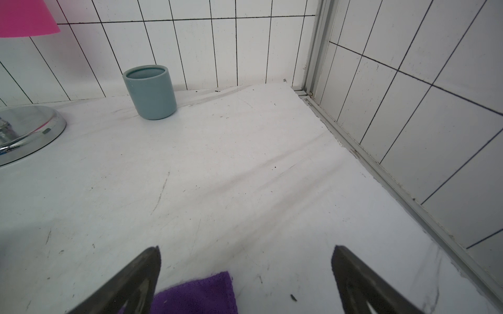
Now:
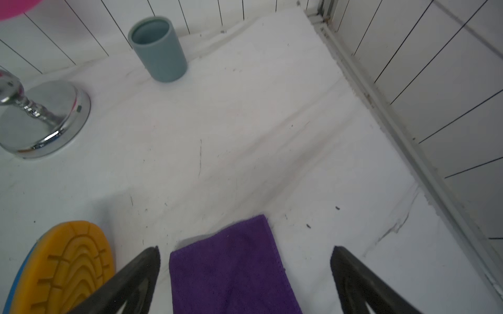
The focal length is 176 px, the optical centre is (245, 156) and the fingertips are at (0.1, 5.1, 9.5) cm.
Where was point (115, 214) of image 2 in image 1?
[15, 254]
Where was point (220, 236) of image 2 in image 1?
[153, 302]
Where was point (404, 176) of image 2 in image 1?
[417, 234]
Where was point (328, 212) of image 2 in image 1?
[323, 277]
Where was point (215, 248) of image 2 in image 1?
out of view
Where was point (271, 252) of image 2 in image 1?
out of view
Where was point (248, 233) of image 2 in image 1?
[199, 300]
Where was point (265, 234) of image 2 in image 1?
[225, 305]
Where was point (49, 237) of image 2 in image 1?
out of view
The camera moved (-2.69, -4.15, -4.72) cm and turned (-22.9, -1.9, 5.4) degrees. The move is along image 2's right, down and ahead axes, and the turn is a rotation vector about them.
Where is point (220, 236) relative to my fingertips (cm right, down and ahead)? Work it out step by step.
Same point in image 1: (153, 302)
Lens distortion: small
Without the rotation = (153, 302) rotated by (22.9, 1.9, -5.4) degrees = (186, 214)
Disparity in x = 186 − 220 = -34 px
Pixels from centre = 186 − 245 = -59 px
Depth = (focal length × move right − pixels from centre × move ahead) ÷ disparity = (176 × (-2.69) − (-59) × (-4.72)) ÷ (-34) = (-473.44 − 278.48) ÷ (-34) = -751.92 ÷ (-34) = 22.1 cm
Right of the camera ≈ -3.1 cm
Down from the camera ≈ 9.3 cm
Offset = (right, down, depth) − fingertips = (-3.1, 9.3, 22.1) − (0.1, 5.1, 9.5) = (-3.2, 4.2, 12.6) cm
Between the fingers? no
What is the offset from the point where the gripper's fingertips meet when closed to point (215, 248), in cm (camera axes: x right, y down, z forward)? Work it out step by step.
Same point in image 1: out of view, so can't triangulate
Depth ≈ 21.0 cm
Right of the camera ≈ -3.5 cm
Down from the camera ≈ 10.3 cm
Offset = (right, down, depth) − fingertips = (-3.5, 10.3, 21.0) − (0.1, 5.1, 9.5) = (-3.6, 5.2, 11.5) cm
Between the fingers? no
